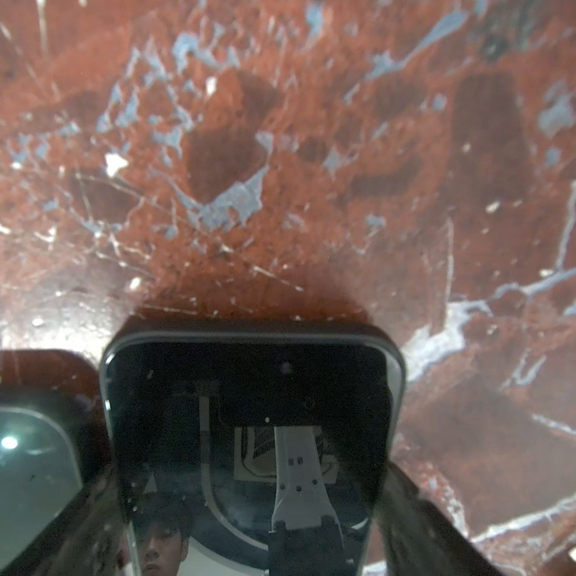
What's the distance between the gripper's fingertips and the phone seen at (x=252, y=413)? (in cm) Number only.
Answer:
2.5
